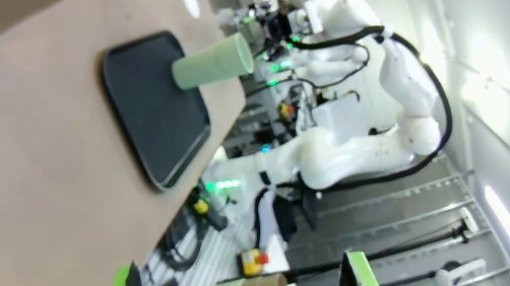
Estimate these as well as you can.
sensor-to-mint cup near x=227, y=60 distance: 73.8 cm
sensor-to-black tray near x=164, y=120 distance: 70.4 cm
the mint cup near x=227, y=60 size along longest axis: 17.8 cm
est. distance the mint cup near x=227, y=60 to the black tray near x=164, y=120: 17.7 cm
the mint cup near x=227, y=60 est. width: 7.1 cm
